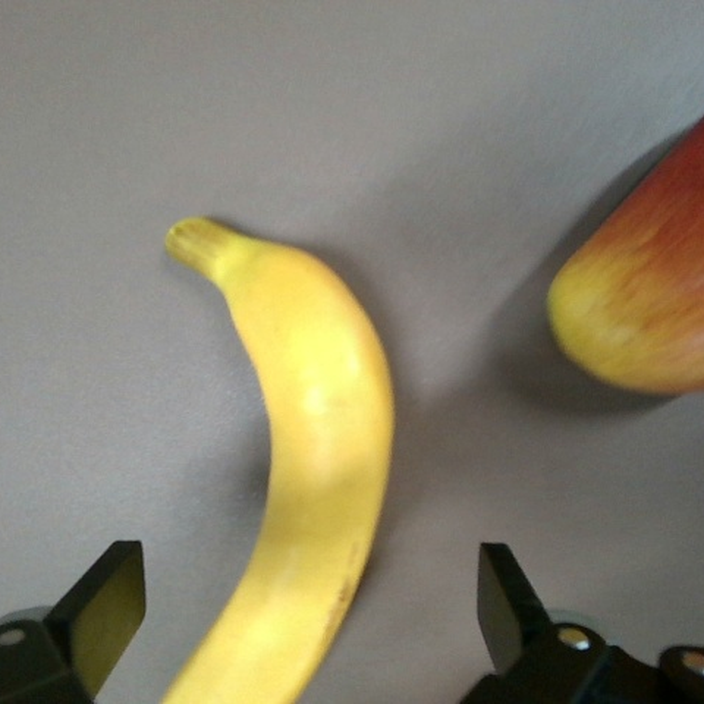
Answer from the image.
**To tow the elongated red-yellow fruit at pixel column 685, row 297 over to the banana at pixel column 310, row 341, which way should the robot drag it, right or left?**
Left.

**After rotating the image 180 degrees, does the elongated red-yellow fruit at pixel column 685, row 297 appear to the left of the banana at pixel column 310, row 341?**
Yes.

